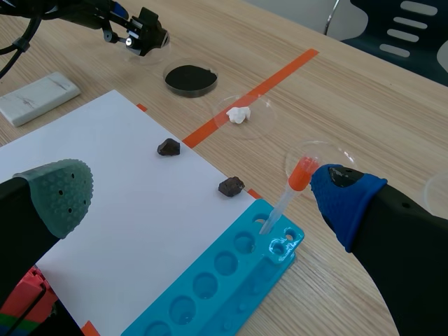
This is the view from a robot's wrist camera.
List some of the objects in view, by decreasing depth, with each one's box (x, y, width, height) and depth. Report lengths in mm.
- black plastic chair: [342, 0, 106, 86], 994 mm
- clear petri dish: [123, 33, 49, 33], 484 mm
- clear petri dish: [163, 58, 55, 40], 447 mm
- clear petri dish: [213, 94, 63, 45], 398 mm
- white crumpled material: [226, 107, 25, 17], 385 mm
- clear petri dish: [285, 139, 72, 61], 366 mm
- dark brown rock: [157, 138, 24, 18], 346 mm
- dark brown rock: [218, 176, 27, 21], 310 mm
- white paper sheet: [0, 91, 253, 245], 304 mm
- blue test tube rack: [122, 200, 182, 136], 200 mm

